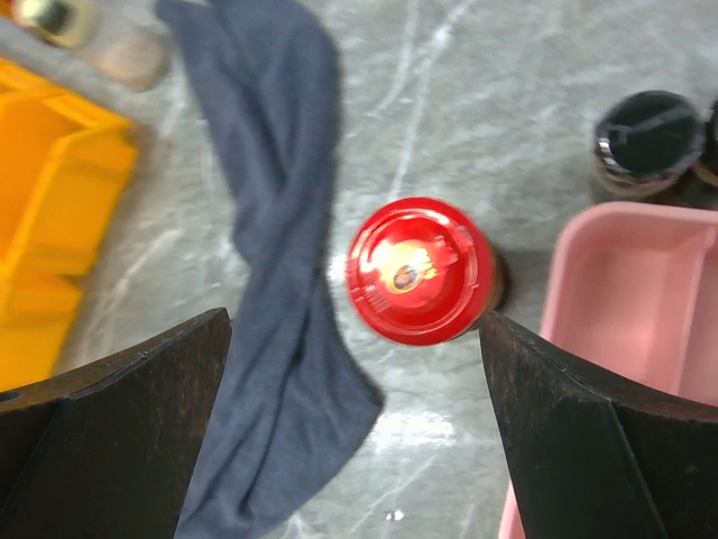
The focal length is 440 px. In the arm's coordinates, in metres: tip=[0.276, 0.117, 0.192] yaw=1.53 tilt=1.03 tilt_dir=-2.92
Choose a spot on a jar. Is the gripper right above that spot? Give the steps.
Jar: at (421, 270)
Going straight down, the gripper lands at: (400, 319)
Gap right in the picture: about 0.010 m
Gap up in the picture: about 0.021 m
Picture right, in the arm's axes = (cos(yaw), sin(yaw)) = (cos(1.53), sin(1.53)) = (0.041, 0.999)
Picture up, in the arm's axes = (-sin(yaw), cos(yaw)) = (-0.999, 0.041)
Move = gap right * picture right + gap up * picture up = 0.010 * (0.041, 0.999) + 0.021 * (-0.999, 0.041) = (-0.021, 0.011) m
Goal = tip + move = (0.276, 0.117) + (-0.021, 0.011) = (0.255, 0.128) m
Distance to move = sqrt((-0.021)^2 + 0.011^2) = 0.024 m
Lined up (within 0.02 m)? 0.024 >= 0.02, so no
